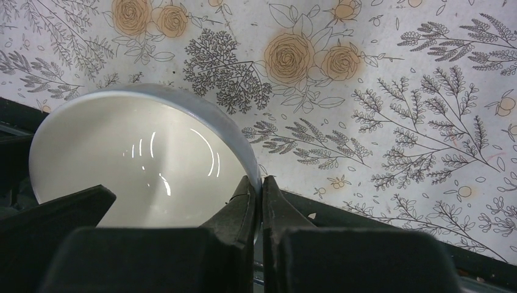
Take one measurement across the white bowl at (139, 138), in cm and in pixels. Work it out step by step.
Real size ≈ 10.6 cm
Edges: (30, 155), (253, 155)
Size in pixels = 253 - 30 = 223 px
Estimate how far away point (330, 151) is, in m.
0.218
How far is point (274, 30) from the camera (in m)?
0.210
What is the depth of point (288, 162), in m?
0.227
